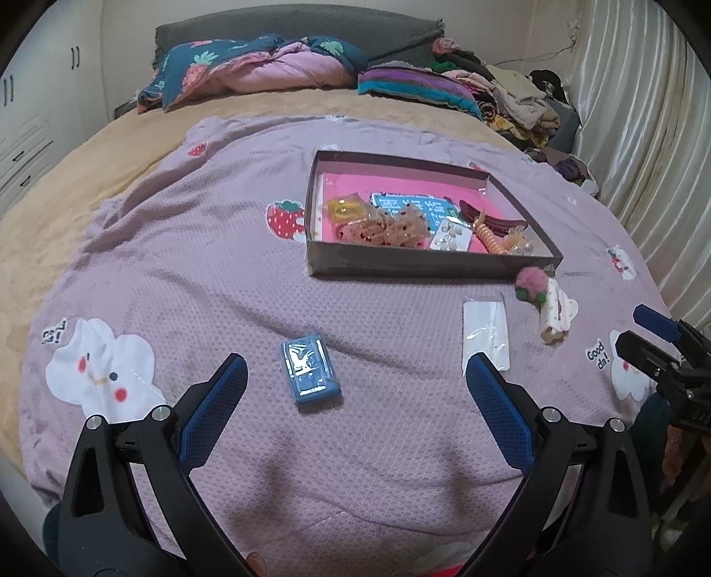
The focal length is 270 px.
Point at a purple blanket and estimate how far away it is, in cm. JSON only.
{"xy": [187, 249], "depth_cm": 25.5}
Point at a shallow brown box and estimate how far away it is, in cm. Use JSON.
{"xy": [418, 266], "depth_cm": 25.1}
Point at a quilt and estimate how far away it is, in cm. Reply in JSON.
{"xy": [249, 76], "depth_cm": 87.3}
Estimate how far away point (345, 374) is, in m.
0.191
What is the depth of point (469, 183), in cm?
42.7
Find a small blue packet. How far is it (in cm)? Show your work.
Location: (310, 375)
Endpoints: (288, 378), (331, 366)
Apparent size = √((331 − 288)² + (378 − 366)²) = 45 px
Real size ≈ 2.9 cm
Depth = focal length × real size / apparent size = 270 × 2.9 / 45 = 17.4 cm
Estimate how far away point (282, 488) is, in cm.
13.2
